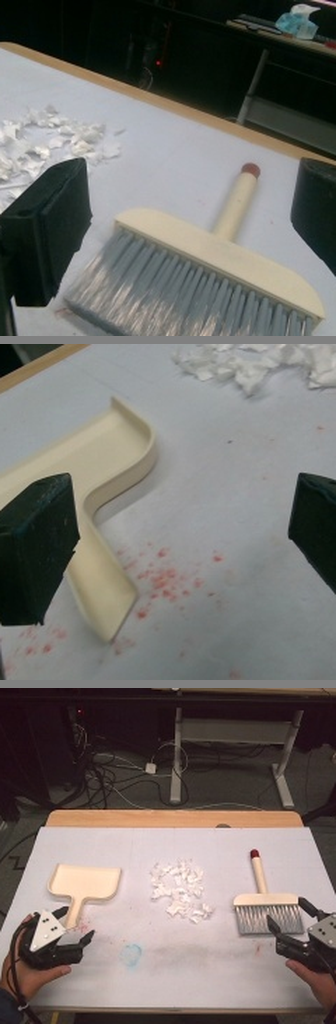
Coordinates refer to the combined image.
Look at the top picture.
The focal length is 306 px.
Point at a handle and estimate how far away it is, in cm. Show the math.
Pixel: (235, 201)
Opposite edges: (227, 197), (248, 205)
Size in the image = √((248 - 227)² + (205 - 197)²) = 22 px
Real size ≈ 2.2 cm
Distance = focal length · real size / size in the image = 306 · 2.2 / 22 = 30.6 cm
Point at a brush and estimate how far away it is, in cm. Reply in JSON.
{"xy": [207, 269], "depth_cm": 23.1}
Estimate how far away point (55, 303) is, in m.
0.194
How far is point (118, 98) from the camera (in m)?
0.490
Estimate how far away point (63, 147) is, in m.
0.343
